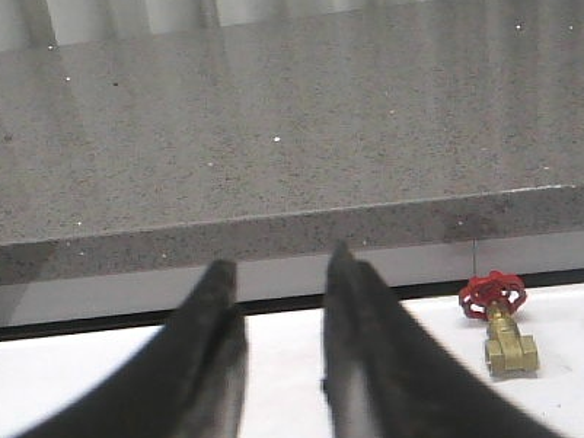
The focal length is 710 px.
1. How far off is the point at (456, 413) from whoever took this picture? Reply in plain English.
In camera coordinates, the point at (456, 413) has a depth of 76 mm.
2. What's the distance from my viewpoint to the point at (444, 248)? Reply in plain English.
The depth of the point at (444, 248) is 592 mm.
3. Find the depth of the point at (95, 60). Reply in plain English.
The range from the camera to the point at (95, 60) is 1066 mm.
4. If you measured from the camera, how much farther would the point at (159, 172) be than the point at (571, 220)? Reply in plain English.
Compared with the point at (571, 220), the point at (159, 172) is farther from the lens by 111 mm.
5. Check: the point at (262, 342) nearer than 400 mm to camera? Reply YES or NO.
NO
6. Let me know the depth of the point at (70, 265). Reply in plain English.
In this image, the depth of the point at (70, 265) is roughly 608 mm.
